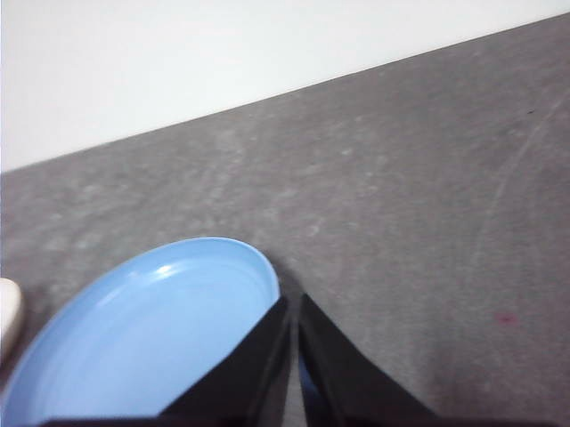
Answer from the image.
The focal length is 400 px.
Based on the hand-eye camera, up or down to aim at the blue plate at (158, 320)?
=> down
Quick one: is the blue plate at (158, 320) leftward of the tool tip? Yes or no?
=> yes
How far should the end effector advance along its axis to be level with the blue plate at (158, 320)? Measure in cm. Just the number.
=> 16
